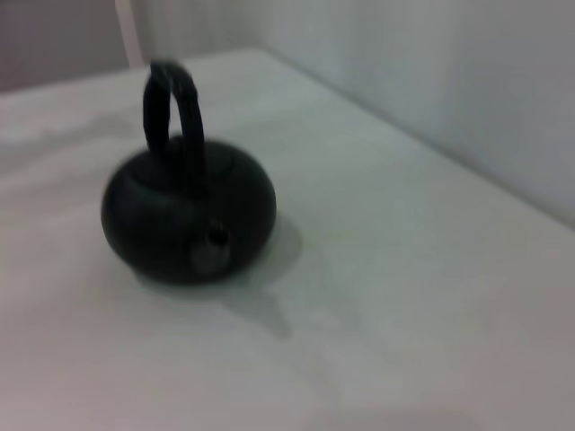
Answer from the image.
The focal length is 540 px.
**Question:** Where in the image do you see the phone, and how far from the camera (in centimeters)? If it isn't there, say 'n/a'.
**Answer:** n/a

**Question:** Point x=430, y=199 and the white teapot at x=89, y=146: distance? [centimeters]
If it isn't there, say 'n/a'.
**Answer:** n/a

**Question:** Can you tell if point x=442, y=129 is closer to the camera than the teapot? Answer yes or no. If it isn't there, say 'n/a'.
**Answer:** No.

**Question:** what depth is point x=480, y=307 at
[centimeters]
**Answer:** 37.5

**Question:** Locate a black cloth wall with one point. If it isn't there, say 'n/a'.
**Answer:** n/a

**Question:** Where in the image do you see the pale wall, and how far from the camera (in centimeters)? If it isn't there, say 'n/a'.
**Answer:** x=432, y=81, 51.3 cm

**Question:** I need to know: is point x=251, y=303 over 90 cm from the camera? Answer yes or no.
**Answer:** No.

